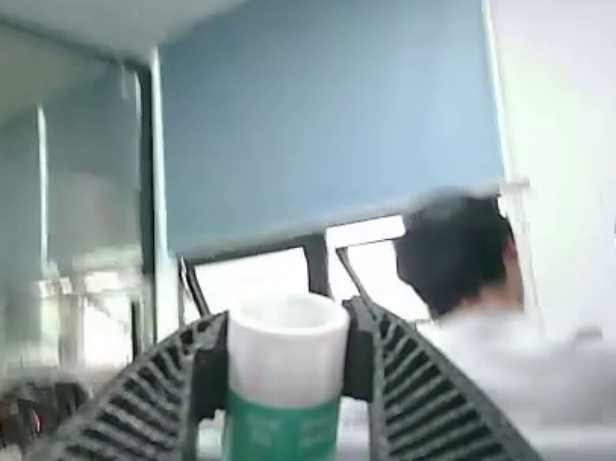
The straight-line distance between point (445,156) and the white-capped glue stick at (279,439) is 2.4 metres.
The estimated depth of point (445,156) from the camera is 2.5 metres.
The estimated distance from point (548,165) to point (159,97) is 2.2 metres.
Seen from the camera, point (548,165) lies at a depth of 2.2 metres.
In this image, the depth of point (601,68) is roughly 2.1 metres.
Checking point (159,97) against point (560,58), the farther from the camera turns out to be point (159,97).
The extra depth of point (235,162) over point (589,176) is 1.2 metres.
